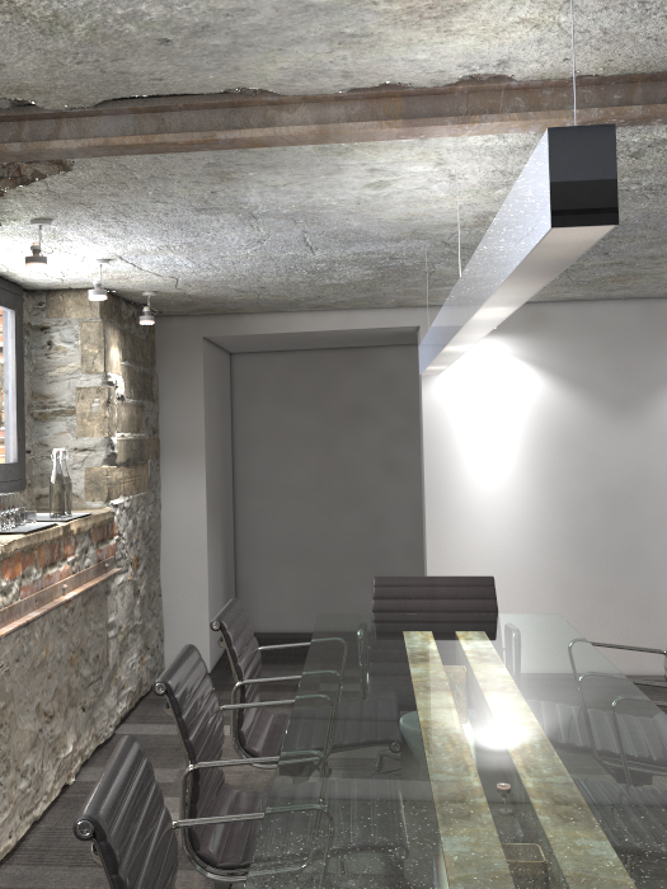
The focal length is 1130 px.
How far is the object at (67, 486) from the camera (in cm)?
493.2
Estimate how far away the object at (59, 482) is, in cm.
484.0
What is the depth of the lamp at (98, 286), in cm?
464.7
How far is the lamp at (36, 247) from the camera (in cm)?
378.4
